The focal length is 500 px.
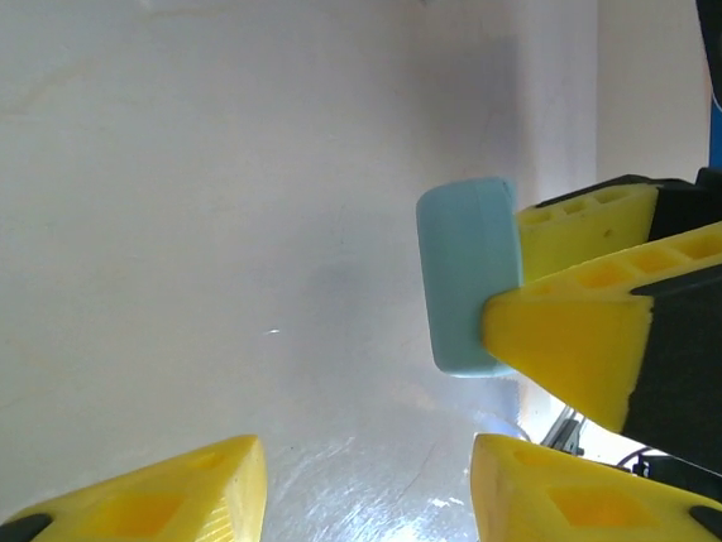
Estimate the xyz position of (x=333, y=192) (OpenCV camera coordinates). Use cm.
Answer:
(-1.0, -2.7, 17.4)

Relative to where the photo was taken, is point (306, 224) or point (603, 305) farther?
point (306, 224)

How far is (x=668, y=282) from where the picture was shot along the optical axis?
107 mm

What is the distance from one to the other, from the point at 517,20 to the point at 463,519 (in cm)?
33.3

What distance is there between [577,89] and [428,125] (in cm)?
37.7

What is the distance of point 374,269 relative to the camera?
199mm

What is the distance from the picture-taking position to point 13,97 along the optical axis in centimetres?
9.1

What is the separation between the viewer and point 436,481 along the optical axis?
254 millimetres

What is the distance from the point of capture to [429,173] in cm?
23.7

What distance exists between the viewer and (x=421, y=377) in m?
0.236

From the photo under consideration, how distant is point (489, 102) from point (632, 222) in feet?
0.567

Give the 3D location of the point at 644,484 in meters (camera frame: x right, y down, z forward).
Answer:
(0.040, 0.030, 0.069)

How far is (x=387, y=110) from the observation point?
204 millimetres

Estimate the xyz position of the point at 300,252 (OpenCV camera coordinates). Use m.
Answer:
(-0.020, -0.006, 0.160)

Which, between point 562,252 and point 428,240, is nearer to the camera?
point 428,240

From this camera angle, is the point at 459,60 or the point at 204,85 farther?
the point at 459,60

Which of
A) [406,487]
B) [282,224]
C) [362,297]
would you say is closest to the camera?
[282,224]

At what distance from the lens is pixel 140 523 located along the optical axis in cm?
7.1

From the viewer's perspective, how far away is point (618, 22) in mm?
672

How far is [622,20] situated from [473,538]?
687 millimetres

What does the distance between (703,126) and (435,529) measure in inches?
25.14

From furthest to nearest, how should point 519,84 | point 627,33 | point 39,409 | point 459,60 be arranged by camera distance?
point 627,33 > point 519,84 > point 459,60 > point 39,409

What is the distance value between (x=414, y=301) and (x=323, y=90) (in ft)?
0.337
